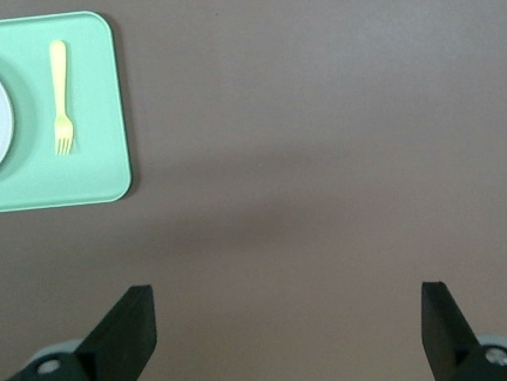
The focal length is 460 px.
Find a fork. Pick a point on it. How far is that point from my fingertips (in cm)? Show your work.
Where the fingertips would meet: pixel (288, 289), depth: about 16.4 cm
Fork: pixel (59, 97), depth: about 62.9 cm
Ahead = object depth - fingertip depth = 62.9 - 16.4 = 46.5 cm
Right of the fingertips: about -35.1 cm
Down from the fingertips: about -9.8 cm
Total distance = sqrt(ahead^2 + right^2 + down^2) = sqrt(46.5^2 + (-35.1)^2 + (-9.8)^2) = 59.1 cm
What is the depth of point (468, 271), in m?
0.649
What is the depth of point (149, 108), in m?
0.633
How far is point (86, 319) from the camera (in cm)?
66.5
